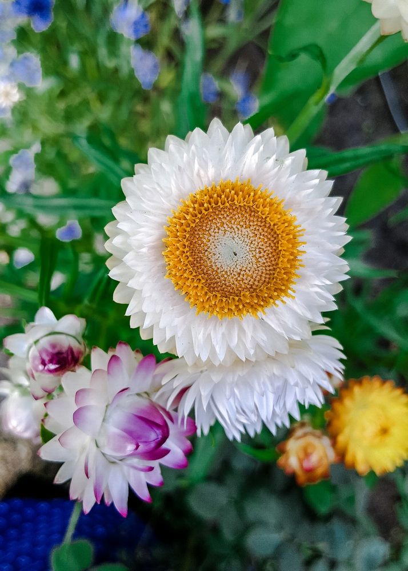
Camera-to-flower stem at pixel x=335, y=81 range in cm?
It's about 15.4 centimeters away.

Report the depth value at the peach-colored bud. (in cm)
I'd estimate 17.4 centimeters.

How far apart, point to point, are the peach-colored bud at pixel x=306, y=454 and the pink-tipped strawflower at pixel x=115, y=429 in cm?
I get 6.0 centimeters.

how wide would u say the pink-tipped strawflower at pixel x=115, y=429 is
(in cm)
My estimate is 3.6 centimeters.

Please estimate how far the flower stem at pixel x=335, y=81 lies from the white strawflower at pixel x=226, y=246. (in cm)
Estimated: 4.8 centimeters.

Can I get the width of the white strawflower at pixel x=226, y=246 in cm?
The white strawflower at pixel x=226, y=246: about 5.6 centimeters.

